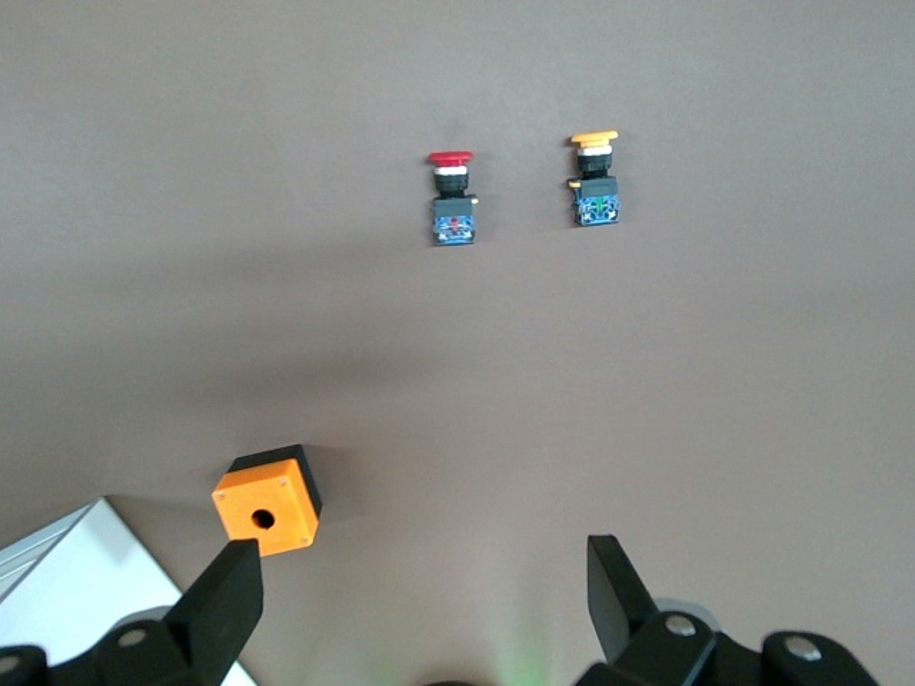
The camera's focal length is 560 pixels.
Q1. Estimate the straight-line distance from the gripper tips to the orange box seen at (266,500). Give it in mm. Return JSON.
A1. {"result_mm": 388}

